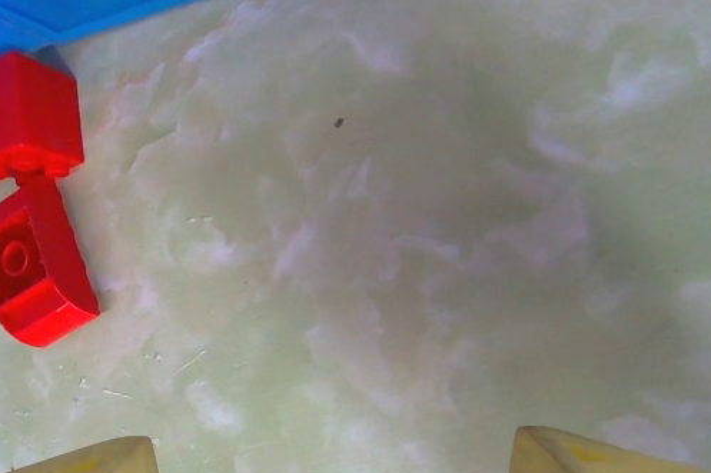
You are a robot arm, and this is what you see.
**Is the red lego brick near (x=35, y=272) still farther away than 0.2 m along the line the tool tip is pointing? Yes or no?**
No

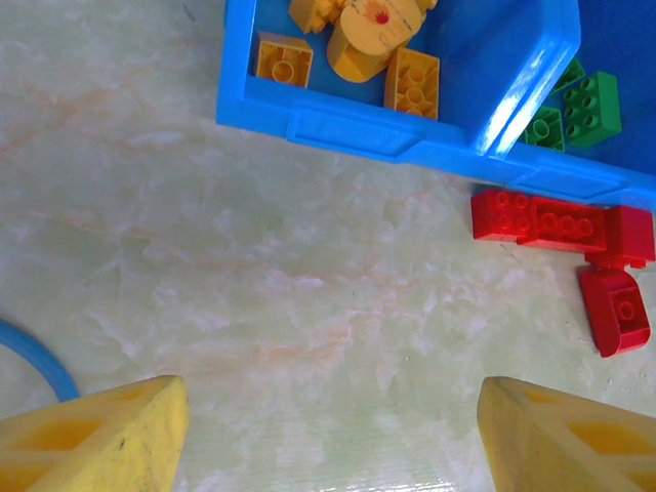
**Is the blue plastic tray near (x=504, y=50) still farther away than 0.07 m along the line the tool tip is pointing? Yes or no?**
Yes

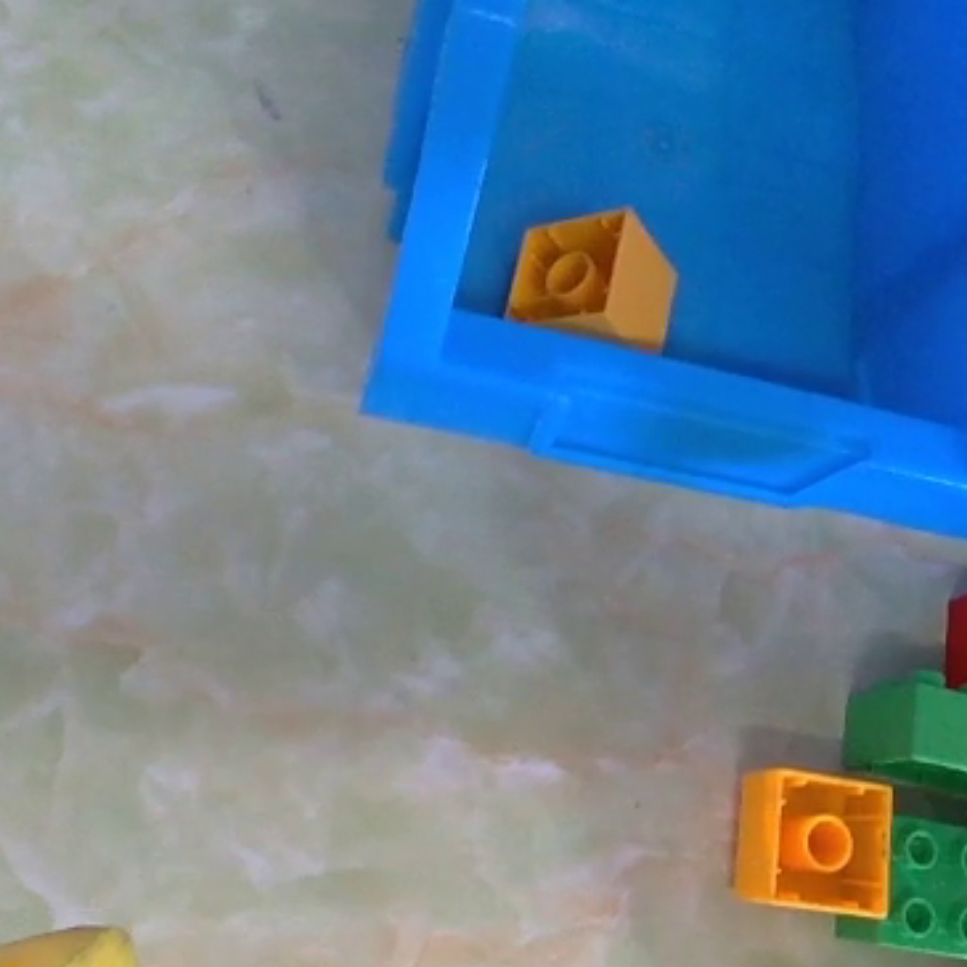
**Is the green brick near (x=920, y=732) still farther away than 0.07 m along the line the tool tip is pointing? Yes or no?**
Yes

